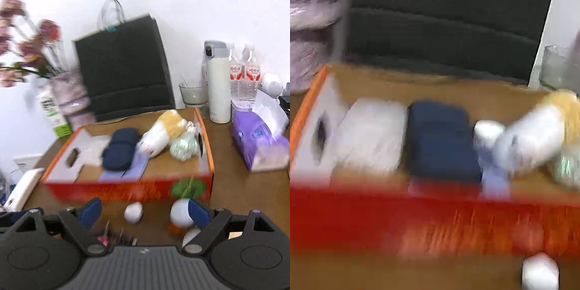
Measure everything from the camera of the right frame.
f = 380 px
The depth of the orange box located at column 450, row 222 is 10 inches.
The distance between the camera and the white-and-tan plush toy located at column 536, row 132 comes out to 15 inches.
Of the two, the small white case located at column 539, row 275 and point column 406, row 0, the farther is point column 406, row 0.
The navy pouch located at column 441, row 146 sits 15 inches from the camera.
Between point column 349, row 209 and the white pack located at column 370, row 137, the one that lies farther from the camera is the white pack located at column 370, row 137.
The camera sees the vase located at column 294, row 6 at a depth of 17 inches.
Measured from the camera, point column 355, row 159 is 14 inches away.
